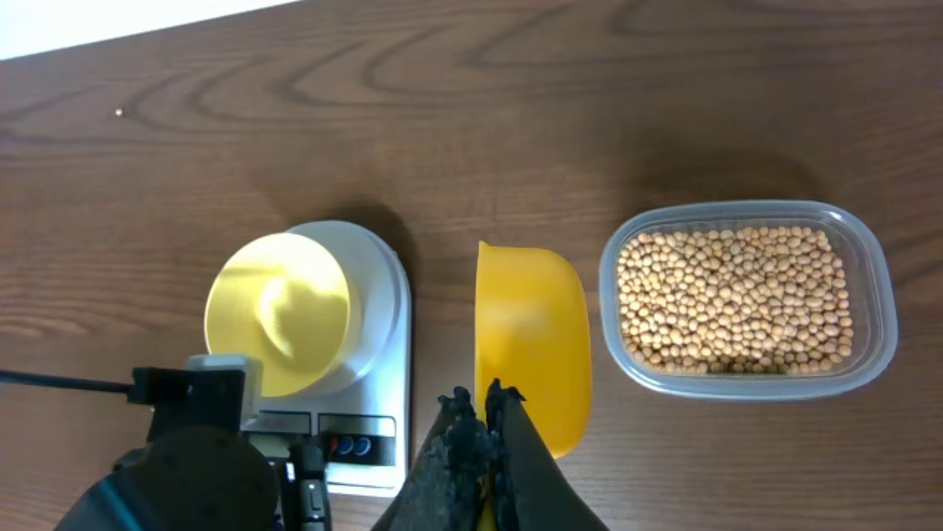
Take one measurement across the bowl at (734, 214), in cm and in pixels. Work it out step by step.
Actual size ≈ 12.1 cm
Opposite edges: (749, 201), (749, 400)
Size in the image = 400 - 201 = 199 px
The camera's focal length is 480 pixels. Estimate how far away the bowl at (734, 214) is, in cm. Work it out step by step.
Distance = focal length × actual size / size in the image = 480 × 12.1 / 199 = 29.2 cm
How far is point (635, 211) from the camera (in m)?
0.387
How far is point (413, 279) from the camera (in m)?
0.417
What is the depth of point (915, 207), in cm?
34.5
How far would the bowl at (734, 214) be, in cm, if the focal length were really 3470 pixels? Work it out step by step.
Distance = focal length × actual size / size in the image = 3470 × 12.1 / 199 = 211.0 cm
